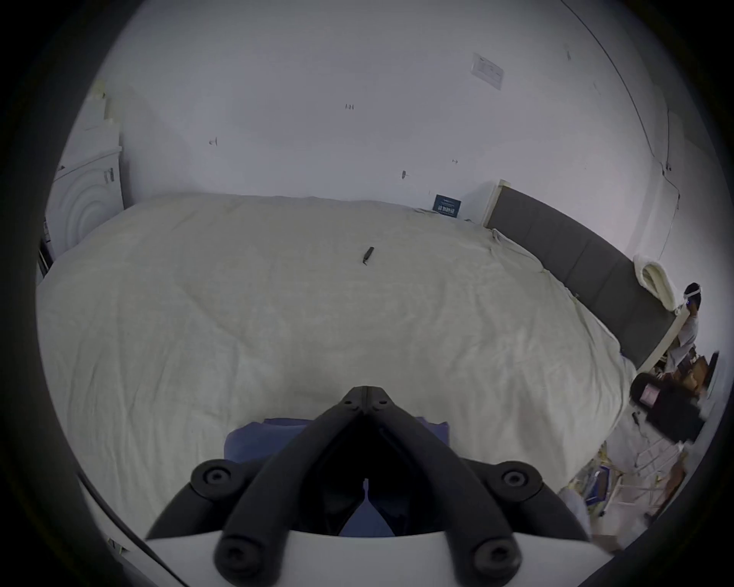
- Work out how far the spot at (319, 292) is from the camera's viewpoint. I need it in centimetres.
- Somewhere near 38.5 centimetres.
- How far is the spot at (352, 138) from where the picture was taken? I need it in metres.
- Looks like 0.850 metres.
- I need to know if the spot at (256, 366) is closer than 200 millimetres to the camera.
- No
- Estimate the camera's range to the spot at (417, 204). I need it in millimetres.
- Its depth is about 1121 millimetres.
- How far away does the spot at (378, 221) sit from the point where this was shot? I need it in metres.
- About 0.771 metres from the camera.
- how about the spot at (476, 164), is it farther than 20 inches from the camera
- Yes
